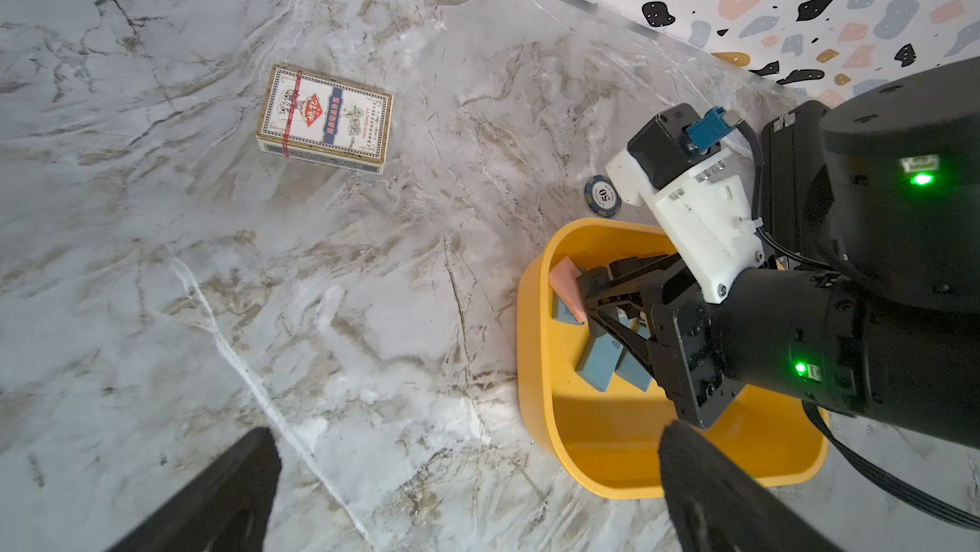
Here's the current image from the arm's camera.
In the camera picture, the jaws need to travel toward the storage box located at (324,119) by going up.
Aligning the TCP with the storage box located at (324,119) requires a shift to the left.
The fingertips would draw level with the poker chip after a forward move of 0.274 m.
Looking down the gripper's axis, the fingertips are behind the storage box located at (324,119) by 0.223 m.
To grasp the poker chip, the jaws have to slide right.
